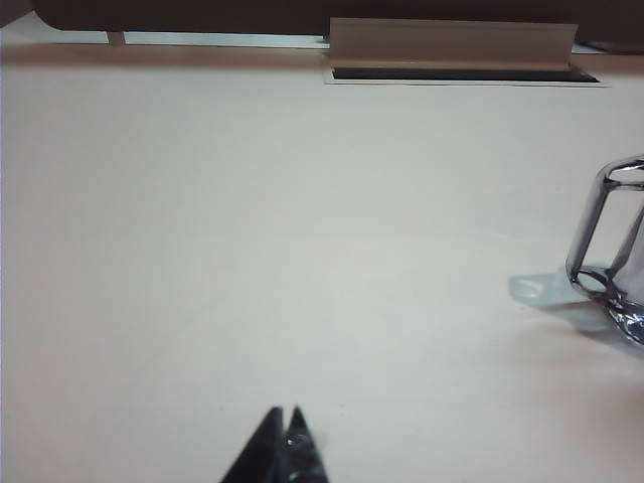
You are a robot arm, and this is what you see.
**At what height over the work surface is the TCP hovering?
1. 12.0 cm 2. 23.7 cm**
1

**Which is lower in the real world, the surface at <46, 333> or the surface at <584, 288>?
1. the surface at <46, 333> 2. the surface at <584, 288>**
1

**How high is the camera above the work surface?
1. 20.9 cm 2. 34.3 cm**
1

